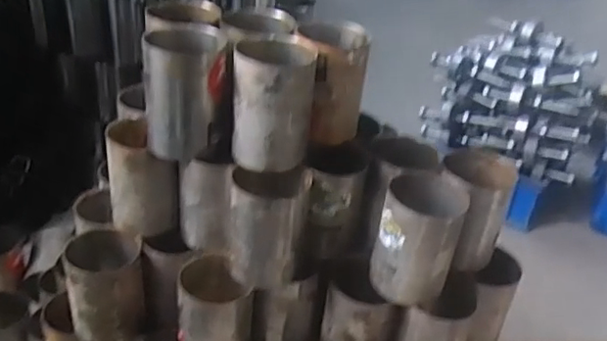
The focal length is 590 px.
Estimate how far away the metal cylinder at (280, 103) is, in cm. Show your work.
Endpoints: (275, 34), (272, 171)
Physical span ≈ 15.9 cm
Span in the image = √((275 − 272)² + (171 − 34)²) = 137 px
Distance = focal length × physical span / span in the image = 590 × 15.9 / 137 = 68.5 cm
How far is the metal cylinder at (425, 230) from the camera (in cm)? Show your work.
Endpoints: (432, 172), (399, 305)
Physical span ≈ 16.3 cm
Span in the image = √((432 − 399)² + (305 − 172)²) = 137 px
Distance = focal length × physical span / span in the image = 590 × 16.3 / 137 = 70.2 cm
